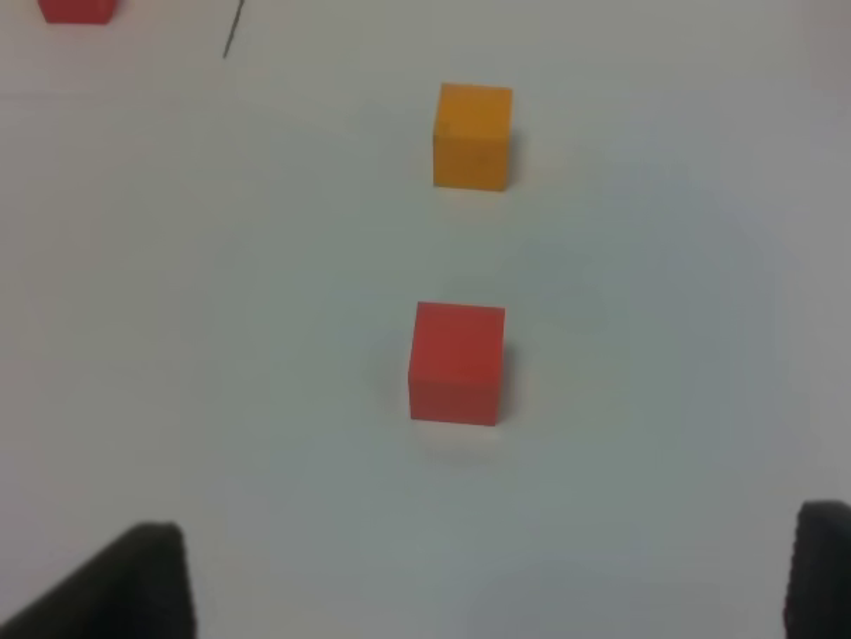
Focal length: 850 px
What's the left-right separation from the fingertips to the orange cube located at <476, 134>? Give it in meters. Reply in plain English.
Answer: I need to move sideways to line up with the orange cube located at <476, 134>, and the move is 0.020 meters to the right.
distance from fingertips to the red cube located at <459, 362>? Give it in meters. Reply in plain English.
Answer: The gap between the jaw tips and the red cube located at <459, 362> is about 0.248 meters.
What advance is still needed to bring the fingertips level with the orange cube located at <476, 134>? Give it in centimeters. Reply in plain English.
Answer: The forward distance from the fingertips along the tool axis to the orange cube located at <476, 134> is 35.7 centimeters.
